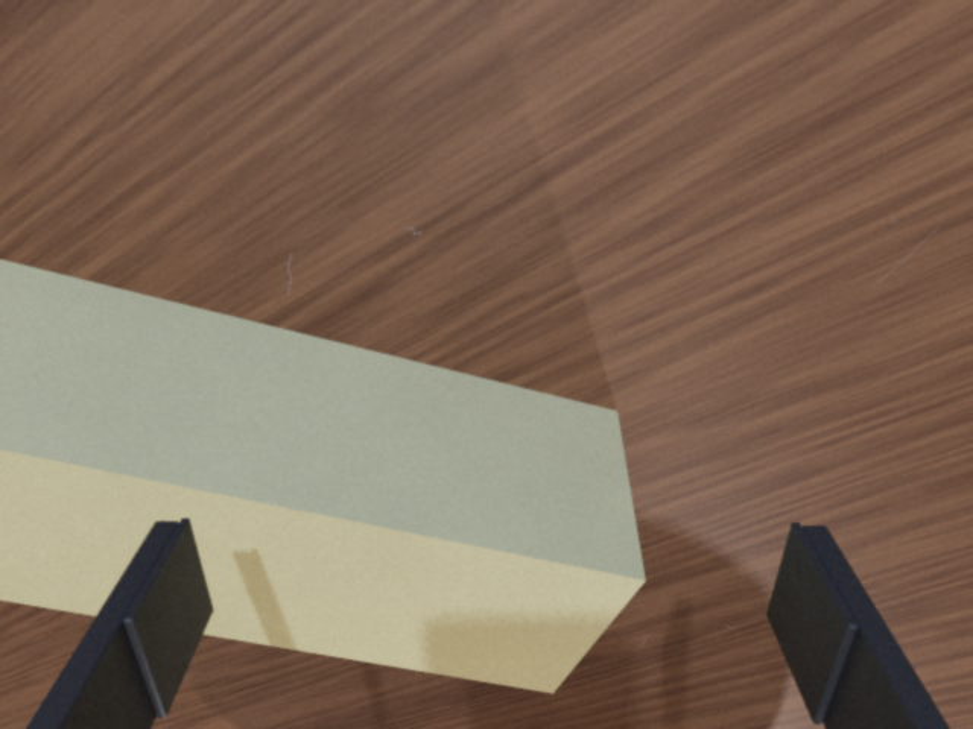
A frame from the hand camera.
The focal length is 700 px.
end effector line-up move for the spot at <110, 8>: 6.0 cm left / 7.2 cm up
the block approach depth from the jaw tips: 2.1 cm
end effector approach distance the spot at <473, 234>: 5.4 cm
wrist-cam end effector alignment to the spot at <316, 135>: 3.1 cm left / 5.2 cm up
